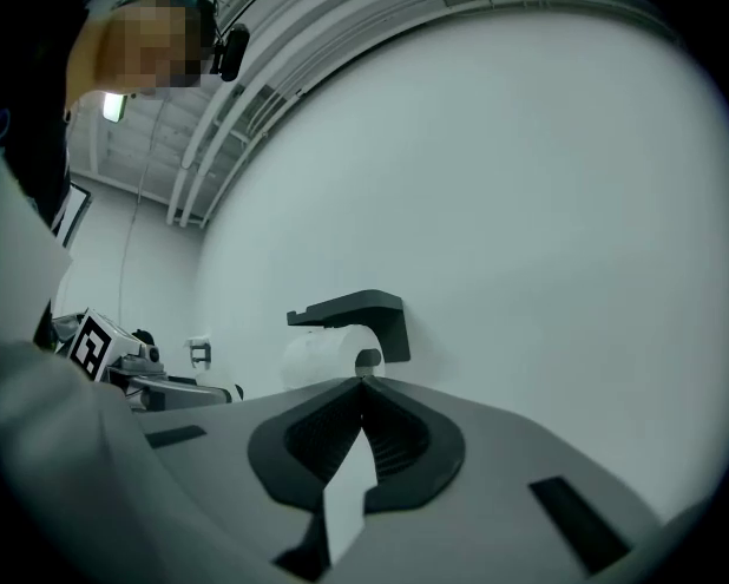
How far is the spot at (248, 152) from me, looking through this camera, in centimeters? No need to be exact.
103

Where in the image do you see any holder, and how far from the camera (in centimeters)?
(356, 310), 21 cm

